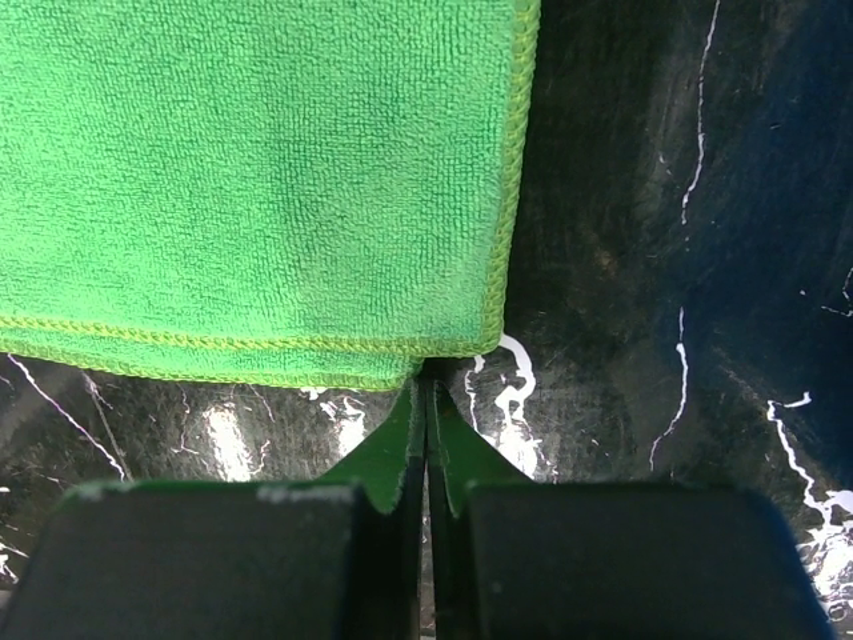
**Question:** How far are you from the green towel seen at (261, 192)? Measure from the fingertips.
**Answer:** 2.7 inches

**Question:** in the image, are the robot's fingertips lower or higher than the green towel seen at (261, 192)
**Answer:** lower

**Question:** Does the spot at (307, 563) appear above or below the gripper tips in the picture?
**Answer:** below

